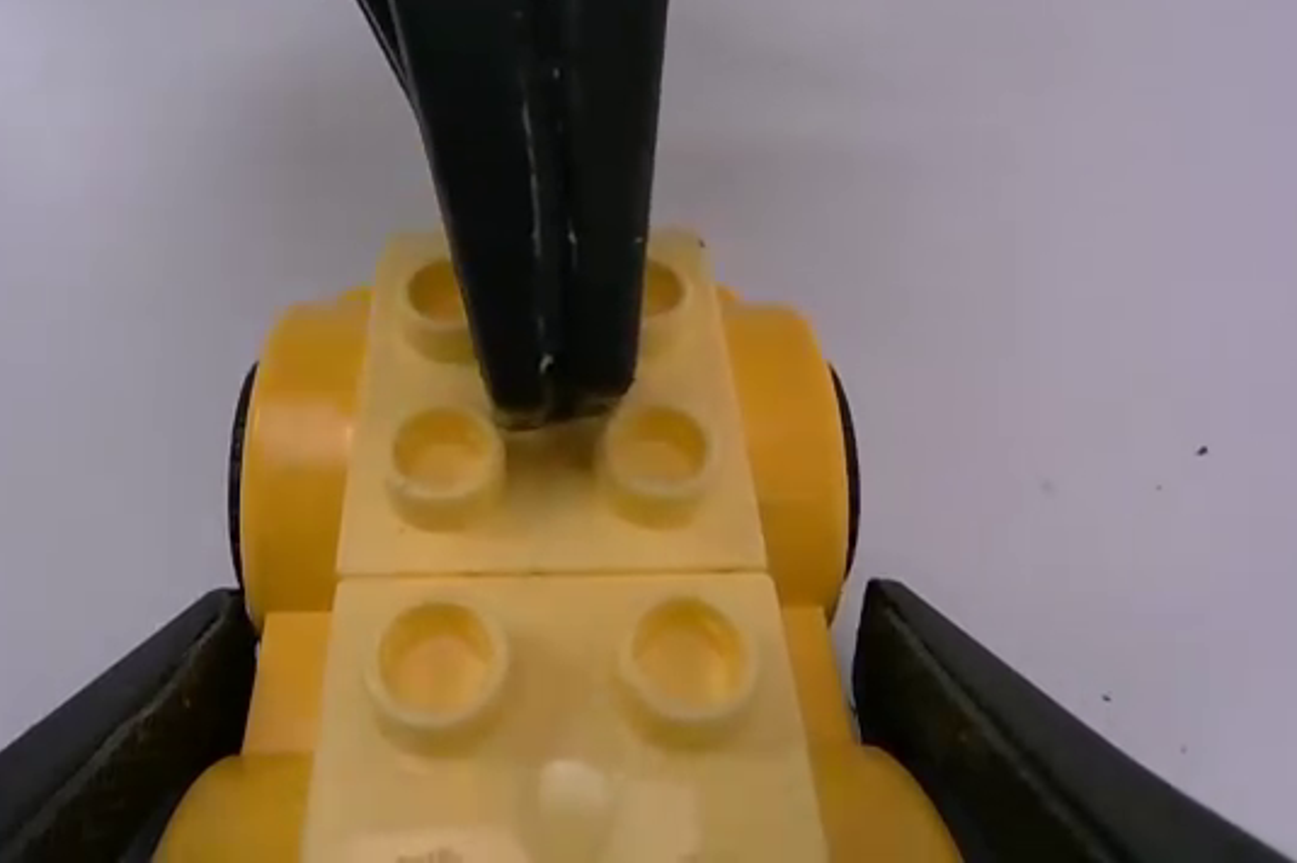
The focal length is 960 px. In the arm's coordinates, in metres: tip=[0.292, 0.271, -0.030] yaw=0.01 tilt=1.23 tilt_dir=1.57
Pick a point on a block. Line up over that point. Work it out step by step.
Block: pixel (546, 718)
Going straight down, the gripper lands at: (559, 640)
Error right in the image ≈ -0.001 m
Error up in the image ≈ -0.016 m
Image right, in the arm's axes = (cos(yaw), sin(yaw)) = (cos(0.01), sin(0.01)) = (1.000, 0.010)
Image up, in the arm's axes = (-sin(yaw), cos(yaw)) = (-0.010, 1.000)
Move = error right × image right + error up × image up = -0.001 × (1.000, 0.010) + (-0.016) × (-0.010, 1.000) = (-0.001, -0.016) m
New position = tip + move = (0.292, 0.271) + (-0.001, -0.016) = (0.291, 0.255) m
Length of the move = √((-0.001)² + (-0.016)²) = 0.016 m
Lined up before the move (within 0.02 m)? 0.016 < 0.02, so yes
